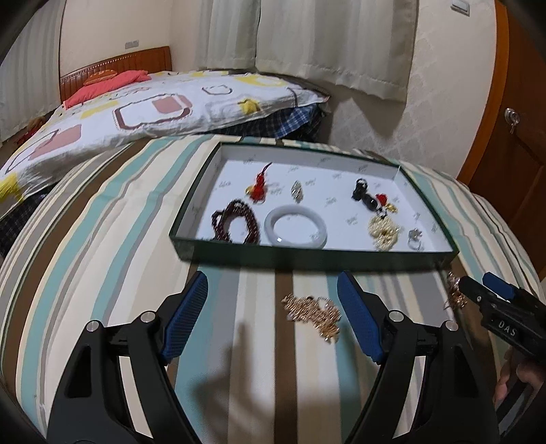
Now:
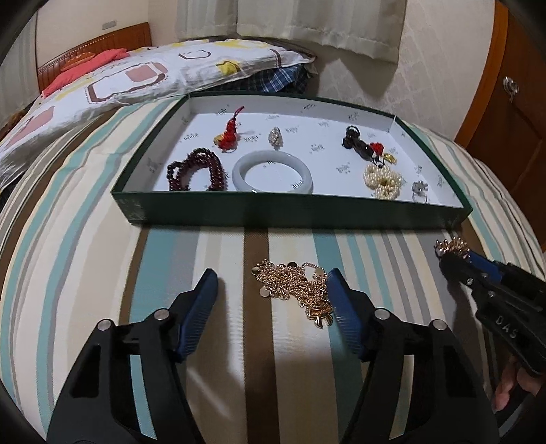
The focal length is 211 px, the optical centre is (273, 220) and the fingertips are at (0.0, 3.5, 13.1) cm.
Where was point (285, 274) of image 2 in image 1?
[305, 305]
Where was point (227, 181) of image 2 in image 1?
[260, 230]
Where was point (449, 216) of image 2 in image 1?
[438, 258]
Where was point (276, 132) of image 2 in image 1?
[298, 187]
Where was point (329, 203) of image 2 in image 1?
[339, 255]
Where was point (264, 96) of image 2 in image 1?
[286, 148]
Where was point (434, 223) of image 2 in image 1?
[425, 265]
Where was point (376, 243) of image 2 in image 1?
[375, 283]
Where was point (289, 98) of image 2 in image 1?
[308, 151]
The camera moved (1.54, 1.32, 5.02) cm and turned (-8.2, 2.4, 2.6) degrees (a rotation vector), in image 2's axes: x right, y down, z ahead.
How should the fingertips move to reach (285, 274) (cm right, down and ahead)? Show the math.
Match in image 1: (305, 305)
Lens distortion: too large to triangulate
Depth ≈ 13.1 cm
Right of the camera = (x - centre x) × depth / focal length = (285 - 273) × 13.1 / 211 = 0.7 cm
Down from the camera = (y - centre y) × depth / focal length = (274 - 220) × 13.1 / 211 = 3.4 cm
Offset = (right, down, depth) - fingertips = (0.7, 3.4, 13.1) - (0.0, 3.5, 13.1) = (0.7, -0.1, 0.0) cm
Between the fingers? yes
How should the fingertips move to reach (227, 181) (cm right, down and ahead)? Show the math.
Match in image 1: (260, 230)
Lens distortion: small
Corrected for the turn = (260, 230) rotated by (8.2, -2.4, -2.6) degrees = (251, 201)
Shift in x = 251 - 227 = 24 px
Pixels from centre = 251 - 273 = -22 px
Depth = (focal length × move right - pixels from centre × move ahead) / shift = (211 × 1.54 - (-22) × 5.02) / 24 = (324.94 - (-110.44)) / 24 = 435.38 / 24 = 18.1 cm
Right of the camera = (x - centre x) × depth / focal length = (227 - 273) × 18.1 / 211 = -3.9 cm
Down from the camera = (y - centre y) × depth / focal length = (181 - 220) × 18.1 / 211 = -3.3 cm
Offset = (right, down, depth) - fingertips = (-3.9, -3.3, 18.1) - (0.0, 3.5, 13.1) = (-3.9, -6.8, 5.0) cm
Between the fingers? no
